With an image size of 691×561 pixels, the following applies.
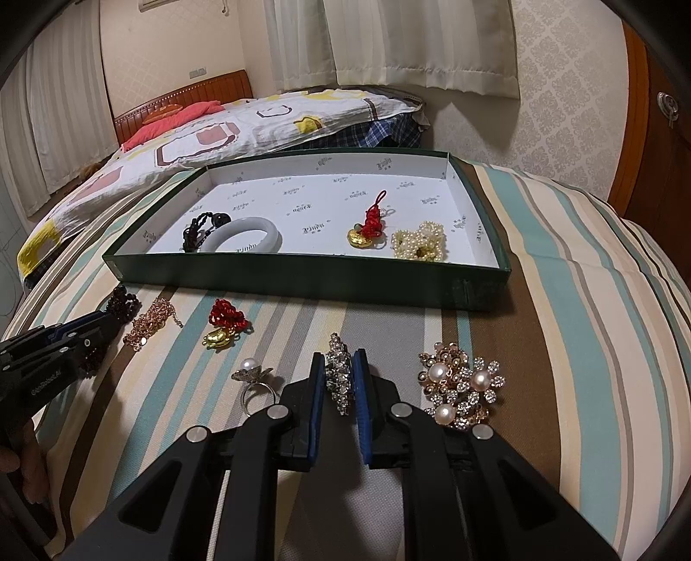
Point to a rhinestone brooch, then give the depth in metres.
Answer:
(337,375), 0.118 metres

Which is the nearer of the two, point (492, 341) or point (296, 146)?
point (492, 341)

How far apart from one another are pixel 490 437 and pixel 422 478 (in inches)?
1.08

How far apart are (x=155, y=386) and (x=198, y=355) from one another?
0.036m

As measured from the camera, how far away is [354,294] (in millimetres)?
153

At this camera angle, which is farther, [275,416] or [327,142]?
[327,142]

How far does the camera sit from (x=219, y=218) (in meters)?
0.228

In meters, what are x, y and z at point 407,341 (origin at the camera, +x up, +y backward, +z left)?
(-0.024, -0.137, -0.038)

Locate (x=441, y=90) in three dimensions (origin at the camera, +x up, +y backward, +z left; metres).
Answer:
(0.714, -0.661, -0.361)

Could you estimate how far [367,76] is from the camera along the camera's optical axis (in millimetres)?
777

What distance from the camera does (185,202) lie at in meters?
0.291

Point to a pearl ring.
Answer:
(255,380)

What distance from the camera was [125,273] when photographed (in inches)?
7.39

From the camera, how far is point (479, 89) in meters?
0.485

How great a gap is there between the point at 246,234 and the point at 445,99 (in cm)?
89.7

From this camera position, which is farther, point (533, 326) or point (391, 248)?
point (391, 248)

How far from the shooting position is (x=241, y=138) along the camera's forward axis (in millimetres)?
613

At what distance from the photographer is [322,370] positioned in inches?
4.27

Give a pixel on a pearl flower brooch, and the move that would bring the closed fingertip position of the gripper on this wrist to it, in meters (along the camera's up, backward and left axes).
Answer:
(460,388), offset (-0.004, 0.027, -0.052)

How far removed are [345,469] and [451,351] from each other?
0.075 metres
